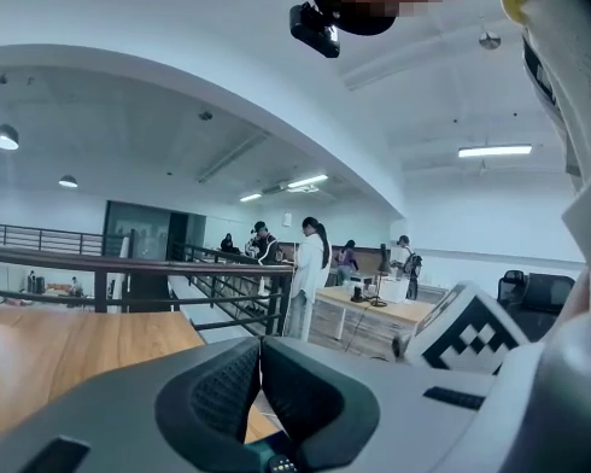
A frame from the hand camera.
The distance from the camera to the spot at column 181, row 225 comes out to 546 centimetres.
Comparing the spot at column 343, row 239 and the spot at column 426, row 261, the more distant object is the spot at column 343, row 239.
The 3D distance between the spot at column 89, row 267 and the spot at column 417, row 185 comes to 533 centimetres.
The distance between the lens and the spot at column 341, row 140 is 212 centimetres.
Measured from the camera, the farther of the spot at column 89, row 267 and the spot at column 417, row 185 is the spot at column 417, row 185.
